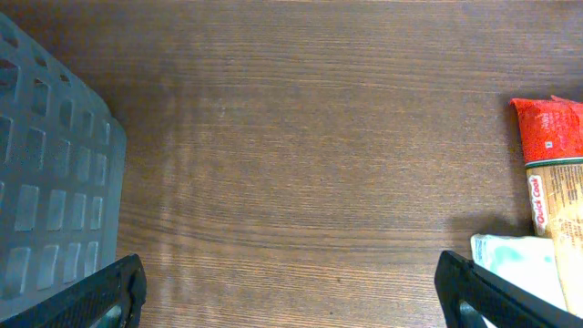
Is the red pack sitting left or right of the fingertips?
Right!

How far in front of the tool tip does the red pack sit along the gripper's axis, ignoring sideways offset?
That'd be 18.0cm.

